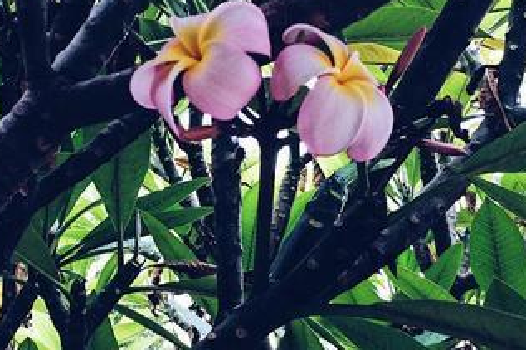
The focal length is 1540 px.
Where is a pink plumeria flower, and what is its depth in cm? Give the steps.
Position in the image: (206, 63)
Endpoints: (145, 106), (266, 20)
Size in the image = √((266 − 145)² + (106 − 20)²) = 148 px
Physical size ≈ 8.2 cm
Distance from the camera = focal length × physical size ÷ size in the image = 1540 × 8.2 ÷ 148 = 85.3 cm
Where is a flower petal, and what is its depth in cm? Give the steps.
Position in the image: (223, 82)
Endpoints: (196, 106), (246, 55)
Size in the image = √((246 − 196)² + (106 − 55)²) = 71 px
Physical size ≈ 4.0 cm
Distance from the camera = focal length × physical size ÷ size in the image = 1540 × 4.0 ÷ 71 = 86.8 cm
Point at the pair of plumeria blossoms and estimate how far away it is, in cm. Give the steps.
Position in the image: (241, 78)
Endpoints: (141, 65), (390, 111)
Size in the image = √((390 − 141)² + (111 − 65)²) = 253 px
Physical size ≈ 14.3 cm
Distance from the camera = focal length × physical size ÷ size in the image = 1540 × 14.3 ÷ 253 = 87.0 cm
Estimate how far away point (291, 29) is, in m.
0.86
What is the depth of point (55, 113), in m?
0.87
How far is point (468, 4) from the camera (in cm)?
93.2
